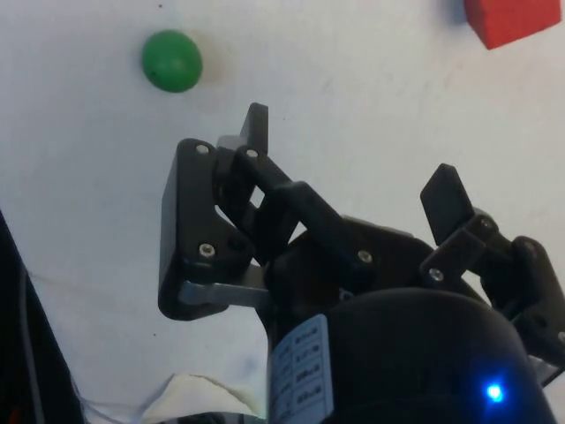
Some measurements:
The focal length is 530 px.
Q1. Find the real distance, not the image one, between the red cube located at [510, 20] and the ball located at [172, 59].
A1. 22.9 cm

Q2. Please report the distance between the lens and the ball located at [172, 59].
A2. 38.0 cm

Q3. The ball located at [172, 59] — how wide is it in reality?
A3. 4.2 cm

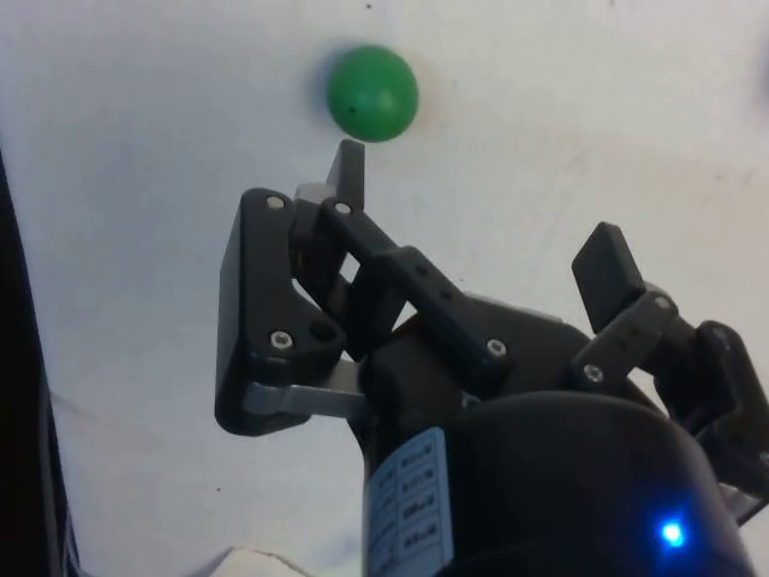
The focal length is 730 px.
Q4. Please report the distance between the lens and the ball located at [374, 93].
A4. 33.2 cm

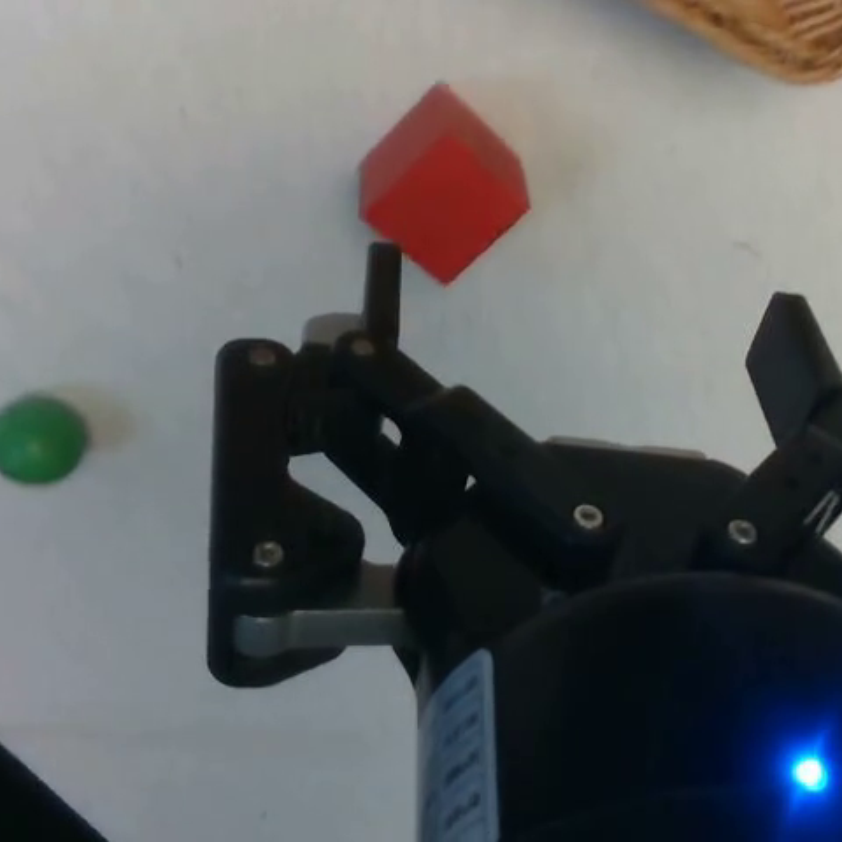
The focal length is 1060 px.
Q5. Please report the distance between the lens and the red cube located at [441, 183].
A5. 40.9 cm

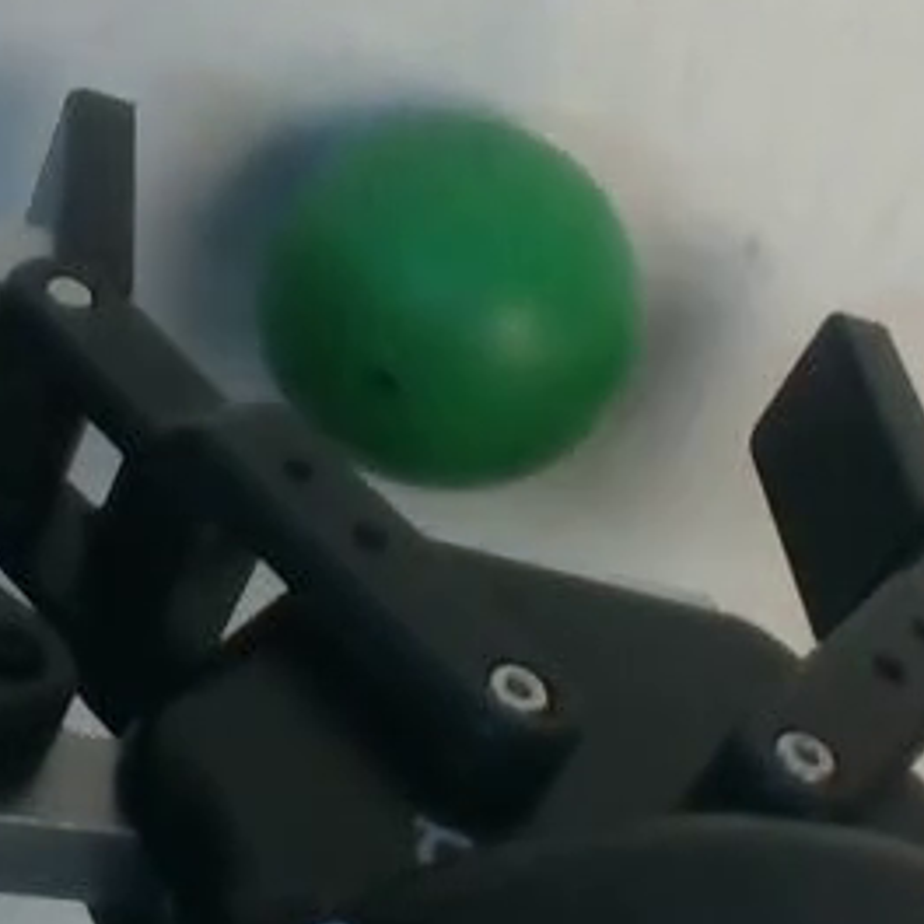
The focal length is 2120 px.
Q6. Please report the distance between the lens and the ball located at [453, 299].
A6. 23.3 cm

